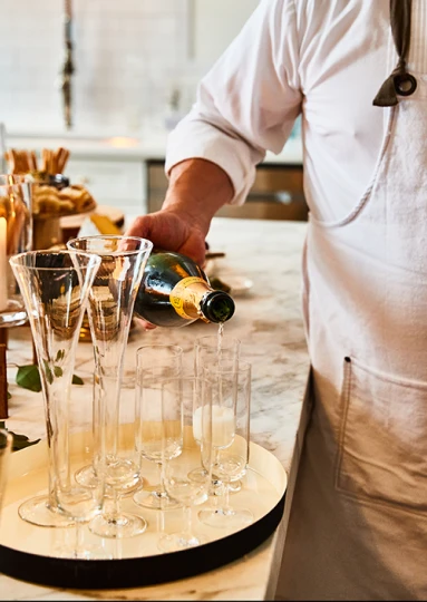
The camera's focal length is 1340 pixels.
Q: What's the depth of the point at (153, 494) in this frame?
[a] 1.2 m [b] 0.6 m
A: a
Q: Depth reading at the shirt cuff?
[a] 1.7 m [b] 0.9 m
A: a
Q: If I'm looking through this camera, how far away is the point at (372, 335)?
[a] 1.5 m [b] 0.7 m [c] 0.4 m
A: a
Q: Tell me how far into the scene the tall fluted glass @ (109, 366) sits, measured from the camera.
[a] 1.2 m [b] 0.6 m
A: a
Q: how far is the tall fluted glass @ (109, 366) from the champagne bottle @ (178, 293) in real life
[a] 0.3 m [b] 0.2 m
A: b
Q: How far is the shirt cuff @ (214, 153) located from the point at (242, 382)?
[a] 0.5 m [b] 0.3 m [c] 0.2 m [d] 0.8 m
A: a
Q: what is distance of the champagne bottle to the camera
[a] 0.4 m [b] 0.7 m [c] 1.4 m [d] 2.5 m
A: c
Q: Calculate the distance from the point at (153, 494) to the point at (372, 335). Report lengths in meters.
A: 0.4 m
